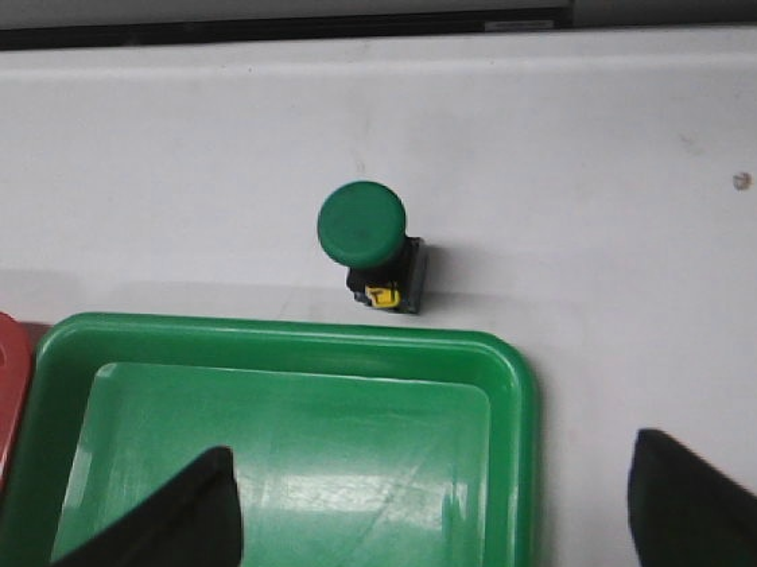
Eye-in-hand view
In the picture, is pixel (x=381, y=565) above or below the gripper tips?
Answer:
below
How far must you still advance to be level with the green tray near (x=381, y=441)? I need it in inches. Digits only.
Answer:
7.2
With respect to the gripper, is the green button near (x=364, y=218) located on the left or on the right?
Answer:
left
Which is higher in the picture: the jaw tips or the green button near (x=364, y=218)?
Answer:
the green button near (x=364, y=218)
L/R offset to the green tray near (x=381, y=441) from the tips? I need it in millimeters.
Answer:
26 left
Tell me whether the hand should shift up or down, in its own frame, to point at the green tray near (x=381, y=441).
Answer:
down
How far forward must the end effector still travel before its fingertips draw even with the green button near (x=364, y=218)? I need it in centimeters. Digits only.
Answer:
17.5
